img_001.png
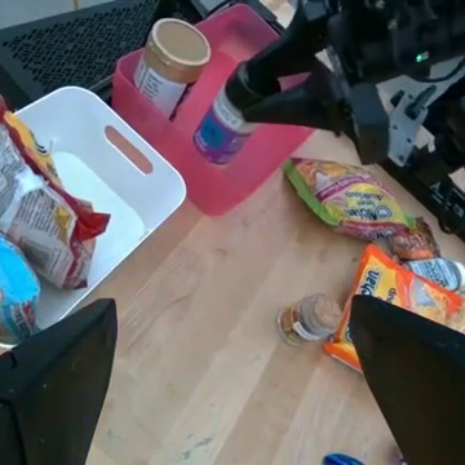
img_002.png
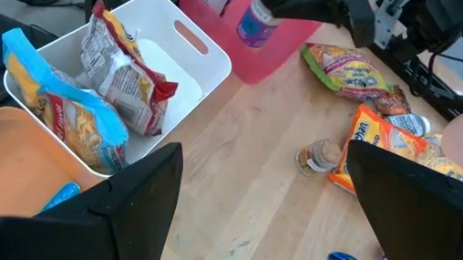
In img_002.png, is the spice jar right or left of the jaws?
Right.

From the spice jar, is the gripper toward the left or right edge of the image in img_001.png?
Left.

